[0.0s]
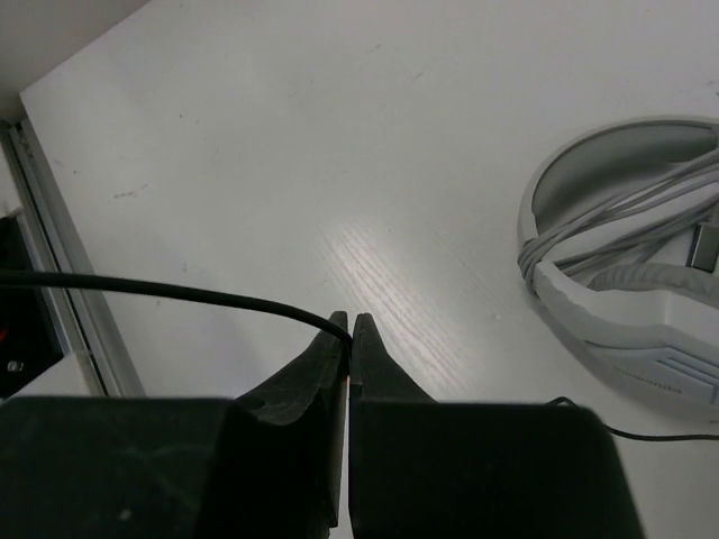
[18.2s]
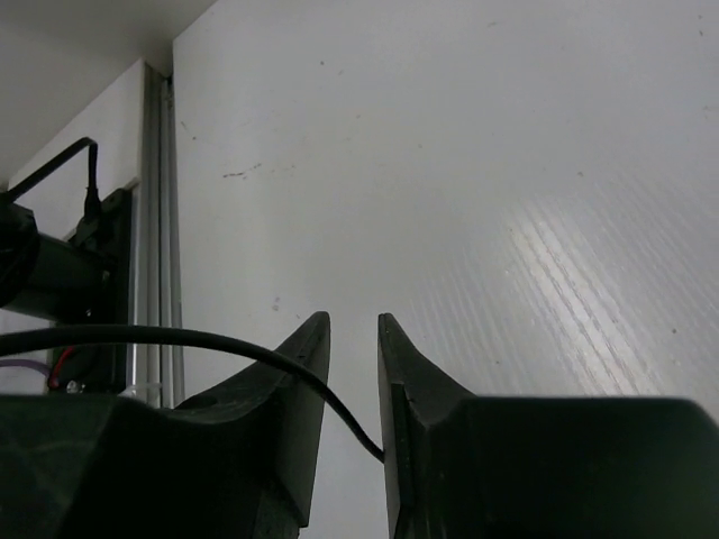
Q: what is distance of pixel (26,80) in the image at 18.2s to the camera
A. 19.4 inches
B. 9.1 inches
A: A
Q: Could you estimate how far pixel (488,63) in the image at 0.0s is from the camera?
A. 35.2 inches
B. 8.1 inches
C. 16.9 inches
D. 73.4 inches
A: C
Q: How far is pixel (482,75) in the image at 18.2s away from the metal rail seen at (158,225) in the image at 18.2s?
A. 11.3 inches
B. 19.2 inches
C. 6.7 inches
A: A
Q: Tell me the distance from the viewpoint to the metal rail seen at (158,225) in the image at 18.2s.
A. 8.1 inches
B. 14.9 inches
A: B
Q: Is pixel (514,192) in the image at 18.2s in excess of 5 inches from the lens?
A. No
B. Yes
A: B
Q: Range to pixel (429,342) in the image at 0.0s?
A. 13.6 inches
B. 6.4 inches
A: A
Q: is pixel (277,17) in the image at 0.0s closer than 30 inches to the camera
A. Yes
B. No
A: A
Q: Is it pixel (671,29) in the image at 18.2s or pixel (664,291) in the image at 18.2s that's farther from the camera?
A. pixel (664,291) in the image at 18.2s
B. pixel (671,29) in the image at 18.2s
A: B
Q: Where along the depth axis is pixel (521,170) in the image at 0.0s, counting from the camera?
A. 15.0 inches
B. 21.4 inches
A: A
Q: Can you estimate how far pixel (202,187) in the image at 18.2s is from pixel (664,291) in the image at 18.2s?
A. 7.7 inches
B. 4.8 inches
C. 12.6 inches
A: C
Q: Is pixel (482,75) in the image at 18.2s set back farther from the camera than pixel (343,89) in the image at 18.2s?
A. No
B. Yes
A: A
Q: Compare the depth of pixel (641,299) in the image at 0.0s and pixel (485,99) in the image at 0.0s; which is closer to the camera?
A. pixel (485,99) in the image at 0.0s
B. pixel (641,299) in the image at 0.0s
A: B
